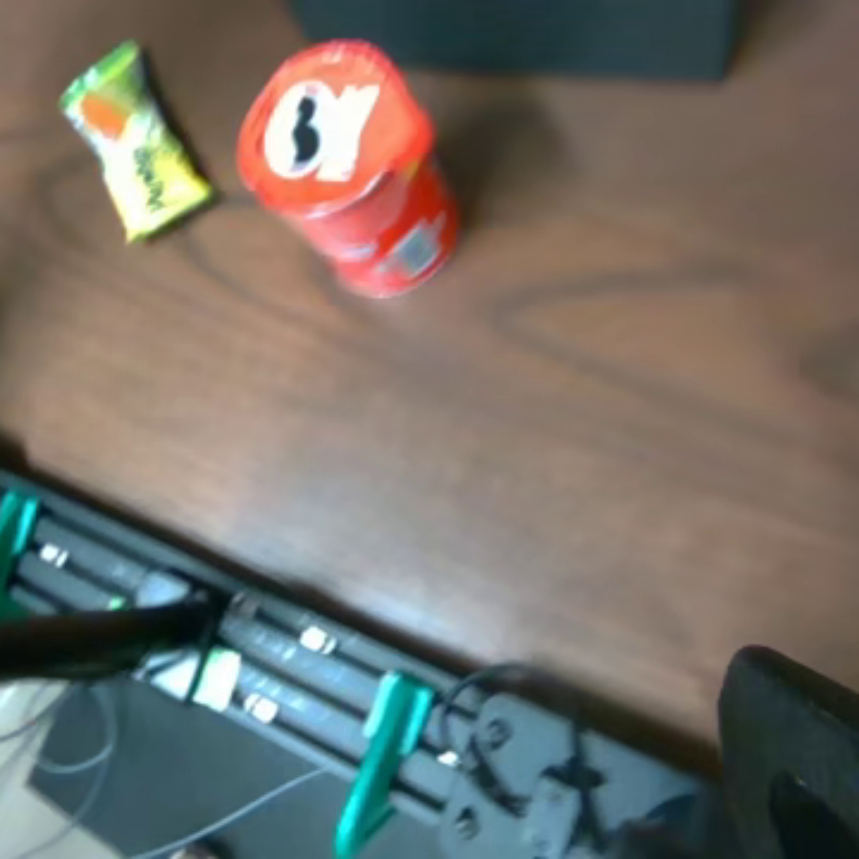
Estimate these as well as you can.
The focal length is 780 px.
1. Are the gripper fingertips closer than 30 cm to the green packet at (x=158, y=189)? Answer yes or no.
No.
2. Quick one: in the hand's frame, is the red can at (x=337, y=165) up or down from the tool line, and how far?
3.8 cm up.
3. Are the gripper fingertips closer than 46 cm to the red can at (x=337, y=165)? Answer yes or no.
Yes.
